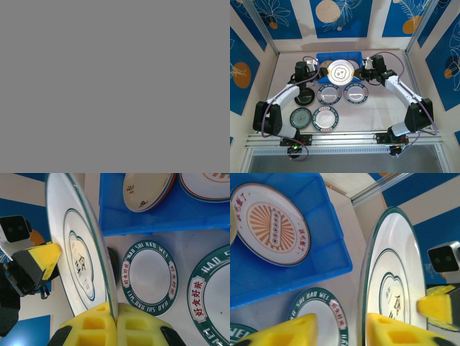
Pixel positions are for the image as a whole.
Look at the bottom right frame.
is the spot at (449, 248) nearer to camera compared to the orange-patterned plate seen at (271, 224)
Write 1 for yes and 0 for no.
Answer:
1
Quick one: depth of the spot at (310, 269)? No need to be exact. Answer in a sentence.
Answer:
In this image, the depth of the spot at (310, 269) is roughly 39 centimetres.
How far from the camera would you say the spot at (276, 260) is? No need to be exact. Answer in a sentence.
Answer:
The depth of the spot at (276, 260) is 29 centimetres.
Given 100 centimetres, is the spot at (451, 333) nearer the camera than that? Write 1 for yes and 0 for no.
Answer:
1
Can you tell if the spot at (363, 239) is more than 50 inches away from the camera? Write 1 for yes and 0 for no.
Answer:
0
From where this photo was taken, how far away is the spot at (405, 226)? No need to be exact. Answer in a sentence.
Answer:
Relative to the camera, the spot at (405, 226) sits at a depth of 17 centimetres.
